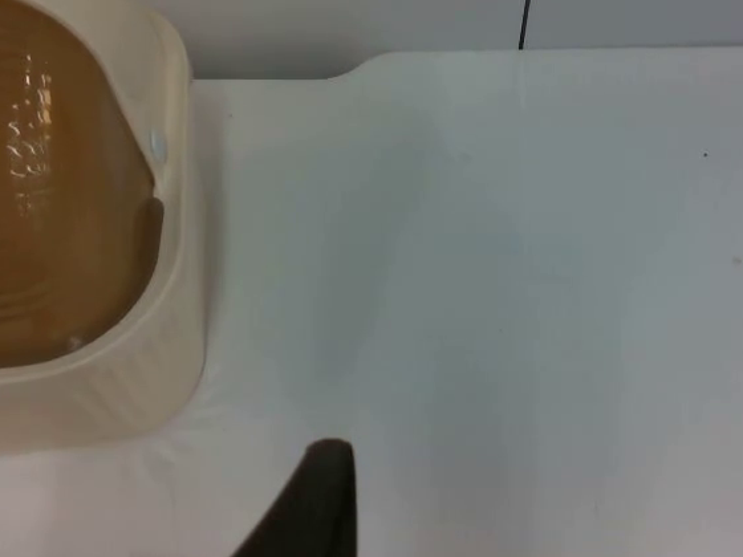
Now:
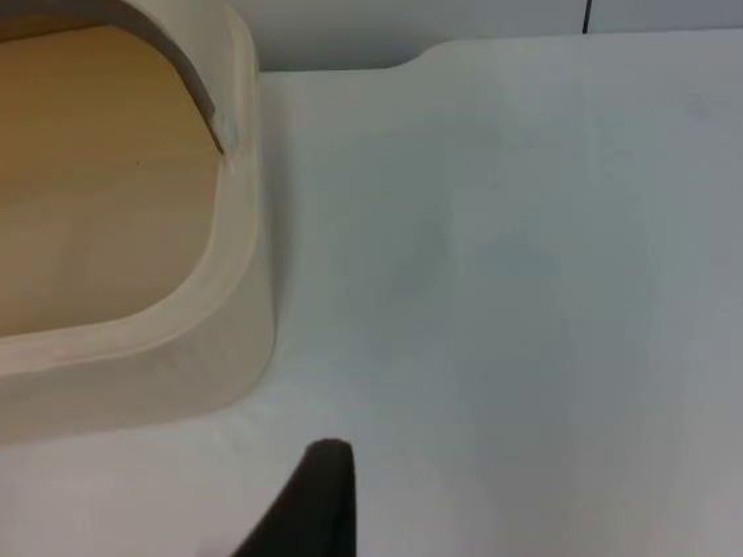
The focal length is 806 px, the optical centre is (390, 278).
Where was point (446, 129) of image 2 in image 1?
[383, 142]
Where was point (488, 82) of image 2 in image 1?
[426, 96]
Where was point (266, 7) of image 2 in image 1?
[200, 14]
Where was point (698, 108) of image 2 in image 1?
[630, 126]
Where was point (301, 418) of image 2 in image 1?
[233, 437]
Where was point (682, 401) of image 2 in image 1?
[612, 417]
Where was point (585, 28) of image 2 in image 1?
[521, 44]
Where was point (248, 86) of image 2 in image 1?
[179, 98]
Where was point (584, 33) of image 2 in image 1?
[520, 49]
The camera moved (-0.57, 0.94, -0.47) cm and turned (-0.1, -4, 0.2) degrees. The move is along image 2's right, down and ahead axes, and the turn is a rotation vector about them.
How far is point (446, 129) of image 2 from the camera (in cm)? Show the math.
Match in image 1: (383, 142)
Lens distortion: small
Corrected for the turn = (383, 142) rotated by (0.1, 4, -0.2) degrees = (439, 140)
Shift in y = 140 - 129 = 11 px
Pixels from centre = 140 - 278 = -138 px
Depth = (focal length * move down - pixels from centre * move ahead) / shift = (806 * 0.94 - (-138) * (-0.47)) / 11 = (757.64 - 64.86) / 11 = 692.78 / 11 = 63.0 cm
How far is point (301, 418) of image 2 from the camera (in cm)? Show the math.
Match in image 1: (233, 437)
Lens distortion: small
Corrected for the turn = (233, 437) rotated by (0.1, 4, -0.2) degrees = (291, 434)
Shift in y = 434 - 418 = 16 px
Pixels from centre = 434 - 278 = 156 px
Depth = (focal length * move down - pixels from centre * move ahead) / shift = (806 * 0.94 - 156 * (-0.47)) / 16 = (757.64 - (-73.32)) / 16 = 830.96 / 16 = 51.9 cm
